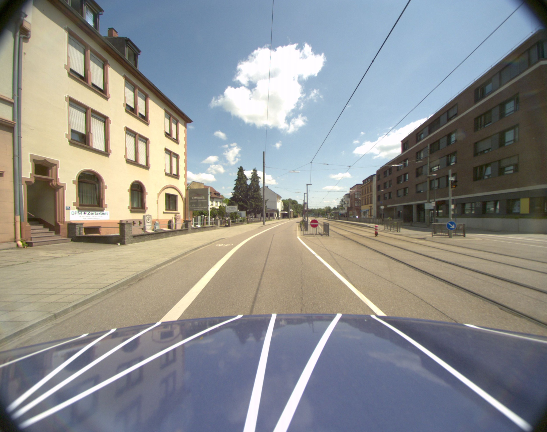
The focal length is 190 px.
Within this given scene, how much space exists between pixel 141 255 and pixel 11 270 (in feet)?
10.1

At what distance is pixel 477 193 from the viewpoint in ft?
73.9

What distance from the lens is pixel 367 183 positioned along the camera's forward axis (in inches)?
2477

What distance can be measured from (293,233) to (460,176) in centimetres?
2492

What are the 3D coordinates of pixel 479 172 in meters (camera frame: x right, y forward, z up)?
(24.34, 22.84, 5.45)

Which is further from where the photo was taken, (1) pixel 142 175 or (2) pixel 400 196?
(2) pixel 400 196

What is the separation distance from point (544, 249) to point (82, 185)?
23.1 metres

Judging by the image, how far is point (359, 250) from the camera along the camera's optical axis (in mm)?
9117

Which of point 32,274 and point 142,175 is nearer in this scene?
point 32,274

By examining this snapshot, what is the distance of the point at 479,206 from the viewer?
22422 mm

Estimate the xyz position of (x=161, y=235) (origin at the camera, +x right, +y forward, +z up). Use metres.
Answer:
(-6.83, 11.56, -1.07)

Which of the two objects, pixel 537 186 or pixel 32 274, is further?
pixel 537 186

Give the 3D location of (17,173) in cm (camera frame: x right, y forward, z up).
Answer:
(-1018, 761, 177)

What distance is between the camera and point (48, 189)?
29.1ft

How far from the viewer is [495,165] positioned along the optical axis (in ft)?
66.6

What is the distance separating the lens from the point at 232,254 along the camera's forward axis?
27.7ft

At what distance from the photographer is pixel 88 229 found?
10.3 meters

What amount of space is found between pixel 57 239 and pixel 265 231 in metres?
13.8

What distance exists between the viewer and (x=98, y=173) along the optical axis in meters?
10.8

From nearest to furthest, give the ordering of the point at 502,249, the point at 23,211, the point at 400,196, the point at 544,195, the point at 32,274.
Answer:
1. the point at 32,274
2. the point at 23,211
3. the point at 502,249
4. the point at 544,195
5. the point at 400,196

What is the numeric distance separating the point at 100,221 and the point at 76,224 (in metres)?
1.23

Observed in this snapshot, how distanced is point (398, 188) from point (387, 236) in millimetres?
34254

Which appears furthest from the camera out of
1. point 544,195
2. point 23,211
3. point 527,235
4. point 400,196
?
point 400,196
